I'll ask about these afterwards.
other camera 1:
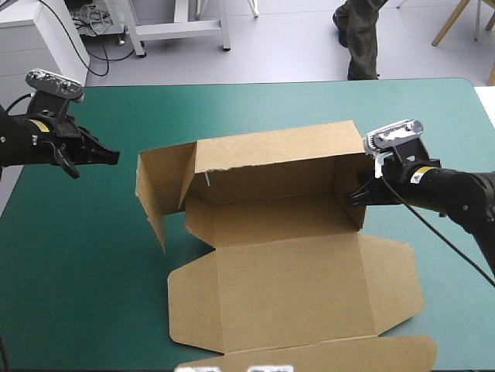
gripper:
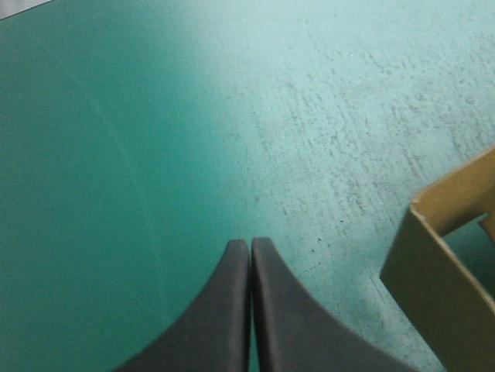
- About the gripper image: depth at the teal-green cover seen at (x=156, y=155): 45.5 cm
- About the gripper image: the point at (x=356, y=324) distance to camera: 36.8 cm
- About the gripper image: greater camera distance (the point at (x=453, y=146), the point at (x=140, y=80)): the point at (x=140, y=80)
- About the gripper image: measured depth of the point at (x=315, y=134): 43.2 cm
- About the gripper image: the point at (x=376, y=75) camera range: 44.4 cm
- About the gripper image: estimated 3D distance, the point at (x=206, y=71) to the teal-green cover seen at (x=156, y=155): 12.3 cm
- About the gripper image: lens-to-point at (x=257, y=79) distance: 46.6 cm
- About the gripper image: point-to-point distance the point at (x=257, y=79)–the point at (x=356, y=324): 29.0 cm
